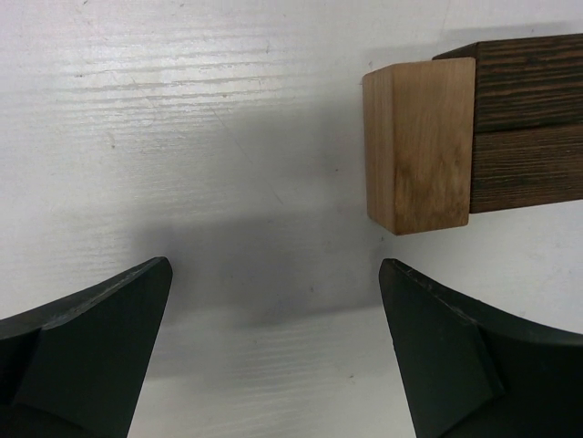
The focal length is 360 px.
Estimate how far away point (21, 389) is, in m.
0.068
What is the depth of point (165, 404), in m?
0.166
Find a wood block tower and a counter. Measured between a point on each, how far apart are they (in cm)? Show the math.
Wood block tower: pixel (428, 147), depth ≈ 12.1 cm
Counter: pixel (183, 119), depth ≈ 13.5 cm
Difference in the image plane ≈ 8.9 cm
Depth difference = 13.5 - 12.1 = 1.4 cm
Straight-line distance = √(difference in the image plane² + depth difference²) = √(8.9² + 1.4²) = 9.0 cm
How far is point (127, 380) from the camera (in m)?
0.111
